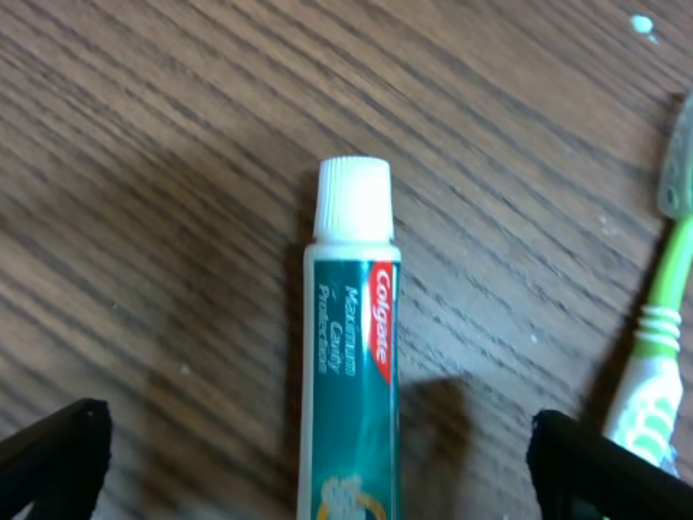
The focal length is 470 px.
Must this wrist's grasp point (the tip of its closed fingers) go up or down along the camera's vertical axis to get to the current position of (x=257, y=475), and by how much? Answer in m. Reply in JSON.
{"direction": "down", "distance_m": 0.018}

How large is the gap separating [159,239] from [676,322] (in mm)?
129

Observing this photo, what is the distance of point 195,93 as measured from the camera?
0.120 meters

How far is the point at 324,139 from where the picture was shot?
122 mm

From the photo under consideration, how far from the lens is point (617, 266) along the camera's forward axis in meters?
0.127

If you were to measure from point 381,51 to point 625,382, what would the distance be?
10.3 cm

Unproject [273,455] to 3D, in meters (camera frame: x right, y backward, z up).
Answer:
(-0.018, -0.112, -0.047)

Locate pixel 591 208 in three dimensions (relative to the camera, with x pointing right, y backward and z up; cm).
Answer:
(6.5, -12.8, 1.4)

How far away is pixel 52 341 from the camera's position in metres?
0.110

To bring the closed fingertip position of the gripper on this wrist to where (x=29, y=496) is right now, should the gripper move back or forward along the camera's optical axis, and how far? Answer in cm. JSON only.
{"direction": "back", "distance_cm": 2.6}

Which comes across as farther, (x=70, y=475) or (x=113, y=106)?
(x=113, y=106)

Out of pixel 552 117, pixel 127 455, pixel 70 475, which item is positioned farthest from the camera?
pixel 552 117

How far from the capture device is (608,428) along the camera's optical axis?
113 millimetres

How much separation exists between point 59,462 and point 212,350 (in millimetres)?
43

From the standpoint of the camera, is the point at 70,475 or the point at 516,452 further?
the point at 516,452

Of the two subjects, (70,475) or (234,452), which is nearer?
(70,475)

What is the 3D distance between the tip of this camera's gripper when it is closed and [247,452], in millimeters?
27

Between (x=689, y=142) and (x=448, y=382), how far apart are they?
84 mm

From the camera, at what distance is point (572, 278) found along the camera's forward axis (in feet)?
0.412

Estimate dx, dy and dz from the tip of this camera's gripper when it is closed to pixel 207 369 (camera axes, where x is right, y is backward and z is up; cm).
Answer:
(-2.7, -1.8, 0.7)

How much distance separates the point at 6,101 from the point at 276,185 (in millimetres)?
73

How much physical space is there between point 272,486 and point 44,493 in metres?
0.053

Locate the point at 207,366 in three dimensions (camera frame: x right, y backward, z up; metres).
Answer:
(-0.034, -0.113, -0.026)

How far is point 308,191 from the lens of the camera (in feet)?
0.393

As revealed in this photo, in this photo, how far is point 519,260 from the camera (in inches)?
4.90

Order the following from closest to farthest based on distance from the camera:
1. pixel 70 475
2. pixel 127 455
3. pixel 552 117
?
1. pixel 70 475
2. pixel 127 455
3. pixel 552 117

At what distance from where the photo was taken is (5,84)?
11.4cm
